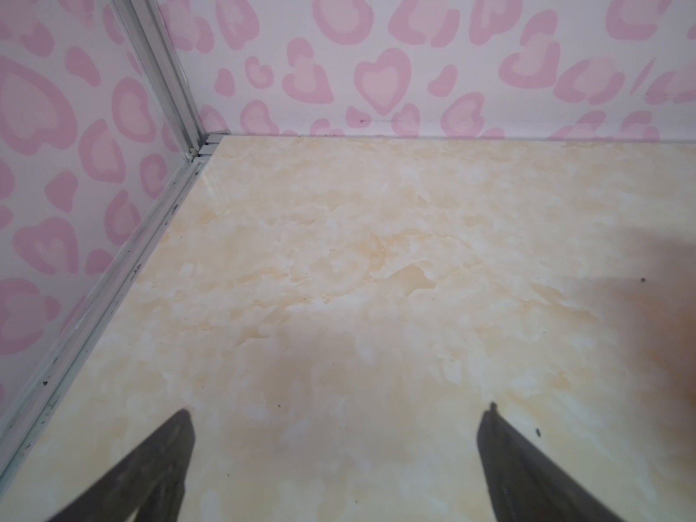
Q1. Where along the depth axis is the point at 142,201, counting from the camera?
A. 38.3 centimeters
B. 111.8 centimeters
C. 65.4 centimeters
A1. A

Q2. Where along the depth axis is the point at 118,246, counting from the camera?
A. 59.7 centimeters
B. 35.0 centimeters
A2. B

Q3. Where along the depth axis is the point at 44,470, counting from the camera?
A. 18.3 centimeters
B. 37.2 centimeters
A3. A

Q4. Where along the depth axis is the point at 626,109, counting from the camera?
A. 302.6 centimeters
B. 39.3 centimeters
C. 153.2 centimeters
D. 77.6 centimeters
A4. B

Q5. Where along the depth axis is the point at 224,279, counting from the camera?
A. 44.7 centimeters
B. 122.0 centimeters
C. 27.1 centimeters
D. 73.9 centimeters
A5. C

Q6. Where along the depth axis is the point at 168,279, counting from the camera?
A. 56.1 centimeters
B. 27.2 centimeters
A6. B

